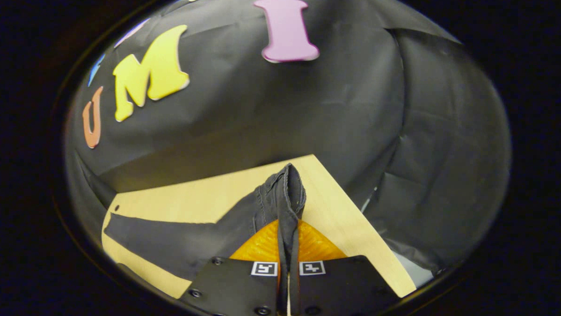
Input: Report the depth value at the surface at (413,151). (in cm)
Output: 45.7 cm
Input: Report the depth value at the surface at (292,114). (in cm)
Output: 43.7 cm
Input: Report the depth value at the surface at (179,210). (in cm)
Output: 35.2 cm
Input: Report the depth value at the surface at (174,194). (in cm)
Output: 42.5 cm
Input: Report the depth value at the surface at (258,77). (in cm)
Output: 35.0 cm
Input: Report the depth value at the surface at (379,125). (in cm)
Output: 46.3 cm
